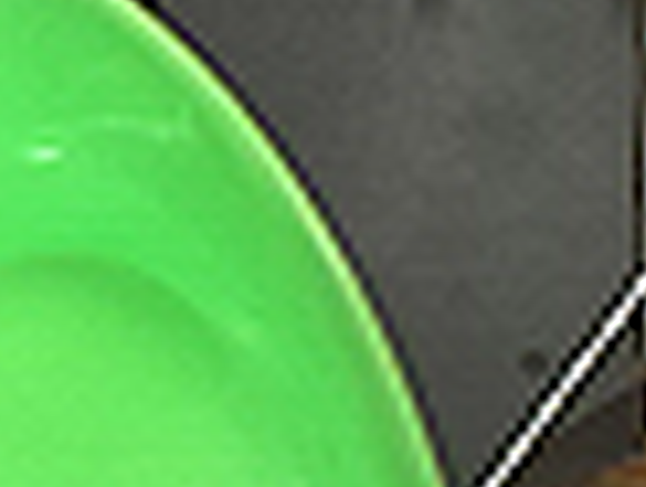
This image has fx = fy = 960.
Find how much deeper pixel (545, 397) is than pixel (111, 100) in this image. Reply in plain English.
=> 27.2 centimetres, approximately.
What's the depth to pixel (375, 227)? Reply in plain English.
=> Pixel (375, 227) sits about 41.9 centimetres away.
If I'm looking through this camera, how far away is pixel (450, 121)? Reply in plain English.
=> Estimated at 42.3 centimetres.
